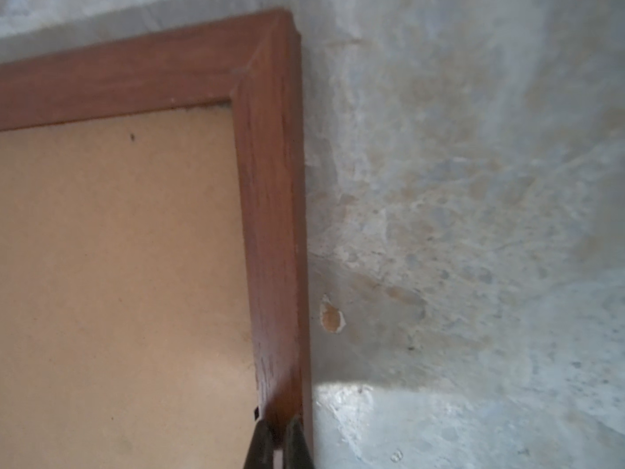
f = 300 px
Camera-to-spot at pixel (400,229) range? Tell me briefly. That's 9.0 centimetres.
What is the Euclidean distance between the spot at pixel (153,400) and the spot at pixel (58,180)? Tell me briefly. 8.2 centimetres or so.
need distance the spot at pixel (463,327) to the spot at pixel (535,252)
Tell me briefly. It comes to 2.6 centimetres.
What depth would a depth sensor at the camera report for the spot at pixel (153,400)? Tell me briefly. Close to 10.7 centimetres.
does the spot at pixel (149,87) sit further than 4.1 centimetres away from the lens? yes
